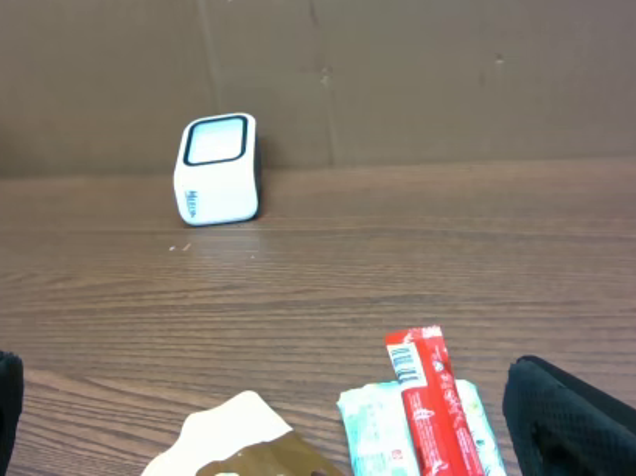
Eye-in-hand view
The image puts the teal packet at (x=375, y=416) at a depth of two hundred sixty-two millimetres.
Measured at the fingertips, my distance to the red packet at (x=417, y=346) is two hundred fifteen millimetres.
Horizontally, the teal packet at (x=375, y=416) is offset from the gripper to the right.
